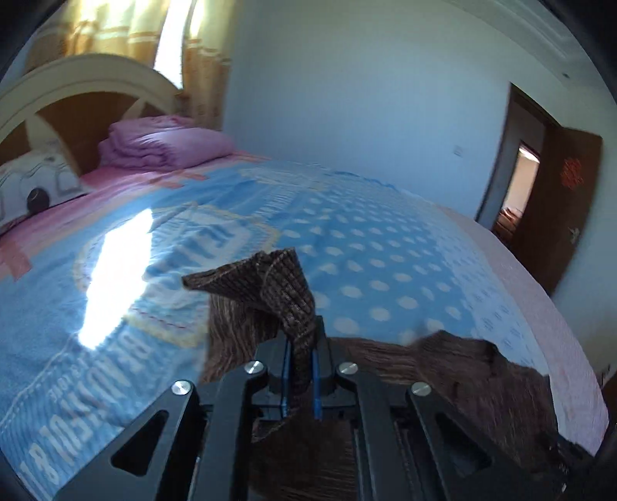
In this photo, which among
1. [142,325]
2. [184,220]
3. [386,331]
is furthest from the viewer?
[184,220]

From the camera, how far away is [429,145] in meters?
1.687

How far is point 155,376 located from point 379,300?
300 mm

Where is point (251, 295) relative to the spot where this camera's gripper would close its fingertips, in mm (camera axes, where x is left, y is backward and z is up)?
(28, -1, 17)

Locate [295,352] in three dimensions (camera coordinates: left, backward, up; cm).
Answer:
(0.2, -9.3, -3.7)

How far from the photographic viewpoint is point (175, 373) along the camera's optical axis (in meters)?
0.175

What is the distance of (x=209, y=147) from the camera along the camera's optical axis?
900 millimetres

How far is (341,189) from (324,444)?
2.716 ft

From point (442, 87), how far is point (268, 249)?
7.373ft

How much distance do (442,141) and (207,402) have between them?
2.328 m

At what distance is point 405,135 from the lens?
1703 mm

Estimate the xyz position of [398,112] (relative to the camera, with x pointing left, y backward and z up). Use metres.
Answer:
(-0.845, -1.612, 1.307)

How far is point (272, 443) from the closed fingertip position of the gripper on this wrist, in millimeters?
108

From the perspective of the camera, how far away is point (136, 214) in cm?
39.7

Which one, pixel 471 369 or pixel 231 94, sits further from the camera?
pixel 231 94

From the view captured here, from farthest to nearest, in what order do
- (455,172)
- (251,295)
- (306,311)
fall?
(455,172) → (251,295) → (306,311)

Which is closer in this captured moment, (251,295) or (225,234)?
(251,295)

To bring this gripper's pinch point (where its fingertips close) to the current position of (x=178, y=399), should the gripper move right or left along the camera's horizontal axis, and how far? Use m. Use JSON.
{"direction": "left", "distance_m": 0.037}

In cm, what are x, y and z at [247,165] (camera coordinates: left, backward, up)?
(22.3, -91.7, 41.2)

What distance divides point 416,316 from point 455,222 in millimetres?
808

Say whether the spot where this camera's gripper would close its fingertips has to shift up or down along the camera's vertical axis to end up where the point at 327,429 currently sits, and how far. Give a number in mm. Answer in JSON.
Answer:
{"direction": "down", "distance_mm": 103}

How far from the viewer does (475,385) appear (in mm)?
195

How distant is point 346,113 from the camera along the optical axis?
1720 mm

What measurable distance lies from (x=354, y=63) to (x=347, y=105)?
1.438 ft

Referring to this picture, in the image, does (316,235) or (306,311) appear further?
(316,235)

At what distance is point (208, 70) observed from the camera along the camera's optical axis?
3.428 feet

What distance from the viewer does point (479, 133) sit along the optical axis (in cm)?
147.5
